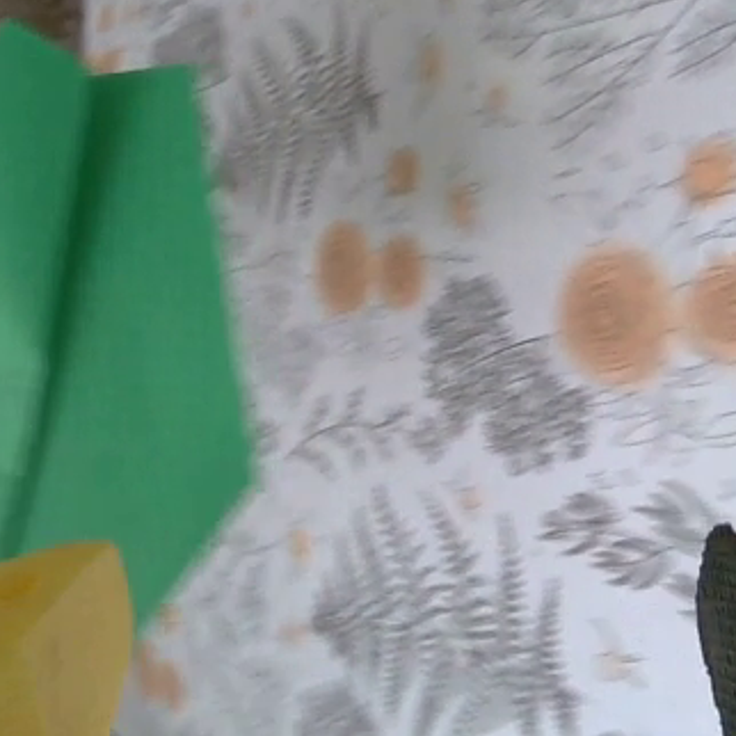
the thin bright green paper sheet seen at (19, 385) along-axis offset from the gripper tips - 92mm
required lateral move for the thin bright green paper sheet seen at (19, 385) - left
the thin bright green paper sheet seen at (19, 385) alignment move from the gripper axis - 85mm to the left; 39mm down
